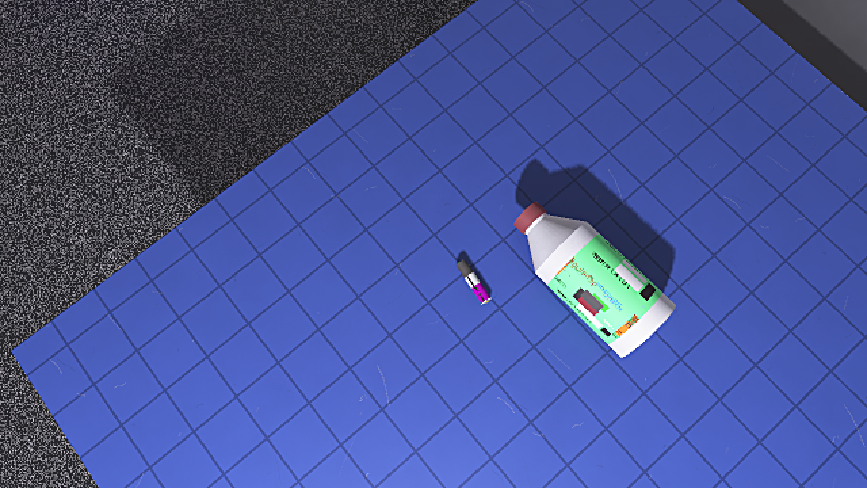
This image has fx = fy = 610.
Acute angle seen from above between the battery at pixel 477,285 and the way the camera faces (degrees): 28 deg
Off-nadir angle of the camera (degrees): 16 deg
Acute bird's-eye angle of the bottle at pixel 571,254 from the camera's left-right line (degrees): 47 deg
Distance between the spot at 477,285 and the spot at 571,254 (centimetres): 9 cm
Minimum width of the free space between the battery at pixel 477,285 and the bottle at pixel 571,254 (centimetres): 5 cm
